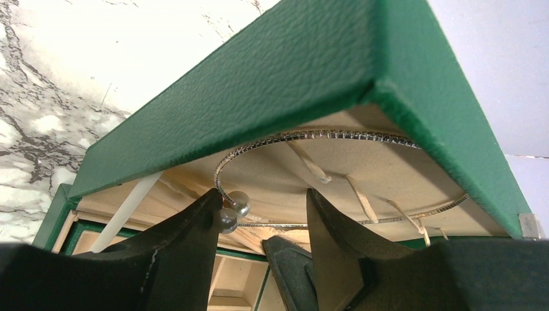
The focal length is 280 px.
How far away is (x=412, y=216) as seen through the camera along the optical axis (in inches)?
7.17

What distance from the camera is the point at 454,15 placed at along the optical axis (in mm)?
369

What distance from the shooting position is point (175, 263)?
0.251 ft

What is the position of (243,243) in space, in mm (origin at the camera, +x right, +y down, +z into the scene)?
(-26, 65, 216)

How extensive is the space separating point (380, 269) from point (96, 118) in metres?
0.216

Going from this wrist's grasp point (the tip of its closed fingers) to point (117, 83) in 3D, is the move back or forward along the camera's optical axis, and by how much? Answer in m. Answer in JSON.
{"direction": "forward", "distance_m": 0.055}

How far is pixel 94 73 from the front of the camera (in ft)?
0.638

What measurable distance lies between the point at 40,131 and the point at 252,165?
15.2 centimetres

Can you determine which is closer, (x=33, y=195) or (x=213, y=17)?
(x=33, y=195)

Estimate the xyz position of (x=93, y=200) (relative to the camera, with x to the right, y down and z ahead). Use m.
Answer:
(-0.100, 0.023, 0.151)

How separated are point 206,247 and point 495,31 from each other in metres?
0.461

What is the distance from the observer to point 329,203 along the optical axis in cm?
11.9

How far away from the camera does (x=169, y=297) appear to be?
0.072m

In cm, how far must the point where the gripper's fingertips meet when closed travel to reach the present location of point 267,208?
4.2

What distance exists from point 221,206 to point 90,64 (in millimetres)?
145

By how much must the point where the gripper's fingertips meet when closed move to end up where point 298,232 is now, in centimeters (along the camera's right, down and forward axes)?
(2.4, 4.0, 7.5)

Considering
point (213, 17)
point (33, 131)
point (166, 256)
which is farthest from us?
point (213, 17)

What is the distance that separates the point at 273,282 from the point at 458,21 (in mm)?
407

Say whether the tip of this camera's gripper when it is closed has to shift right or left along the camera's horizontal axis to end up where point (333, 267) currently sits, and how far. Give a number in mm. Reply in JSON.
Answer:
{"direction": "right", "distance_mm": 23}

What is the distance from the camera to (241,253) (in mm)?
225

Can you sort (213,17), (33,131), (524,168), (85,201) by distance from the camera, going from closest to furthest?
(85,201)
(33,131)
(213,17)
(524,168)

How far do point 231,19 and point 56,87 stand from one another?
0.499 ft

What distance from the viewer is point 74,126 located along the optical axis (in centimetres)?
19.0

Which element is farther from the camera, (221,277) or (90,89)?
(221,277)

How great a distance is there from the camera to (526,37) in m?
0.364

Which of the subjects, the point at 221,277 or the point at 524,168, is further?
the point at 524,168

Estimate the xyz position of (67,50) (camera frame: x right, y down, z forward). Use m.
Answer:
(-0.140, -0.072, 0.184)
